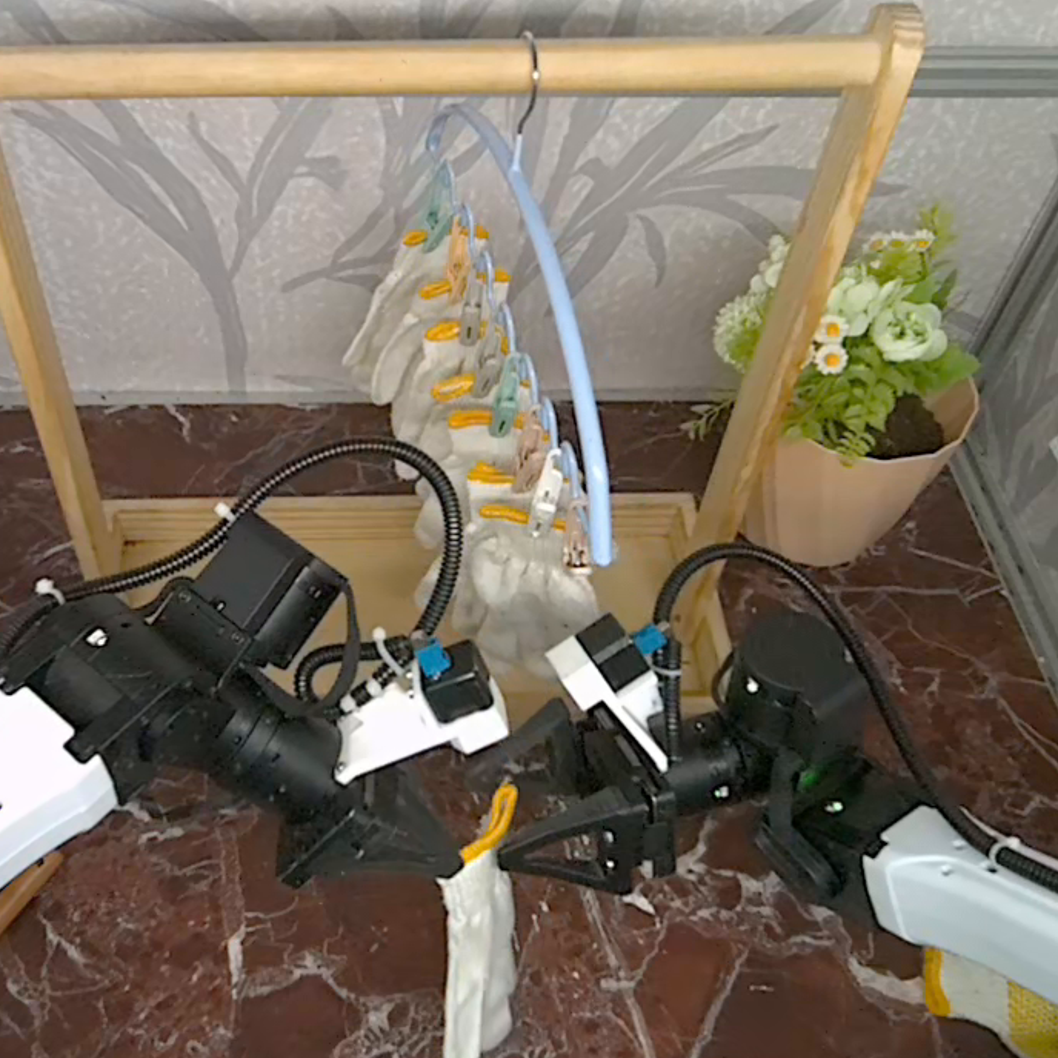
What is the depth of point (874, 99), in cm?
62.3
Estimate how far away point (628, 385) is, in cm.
126.2
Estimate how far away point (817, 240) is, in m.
0.69
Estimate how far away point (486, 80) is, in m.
0.62
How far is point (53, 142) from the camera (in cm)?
103.5
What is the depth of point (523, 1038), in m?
0.82
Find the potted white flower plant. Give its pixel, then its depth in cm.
(886, 394), 85.8 cm
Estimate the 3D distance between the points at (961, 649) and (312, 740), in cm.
72.5
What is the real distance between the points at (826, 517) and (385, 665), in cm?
59.8
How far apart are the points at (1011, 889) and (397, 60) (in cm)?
52.0
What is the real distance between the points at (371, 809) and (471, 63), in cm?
39.7
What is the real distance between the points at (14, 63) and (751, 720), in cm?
54.8
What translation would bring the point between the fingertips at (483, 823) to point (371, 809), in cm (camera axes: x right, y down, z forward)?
-6.6, -3.6, -10.1
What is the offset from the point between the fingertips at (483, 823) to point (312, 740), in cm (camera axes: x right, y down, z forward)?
-9.7, -6.5, -7.7
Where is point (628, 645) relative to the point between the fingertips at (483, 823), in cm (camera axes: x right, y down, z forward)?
7.5, -11.1, -4.6
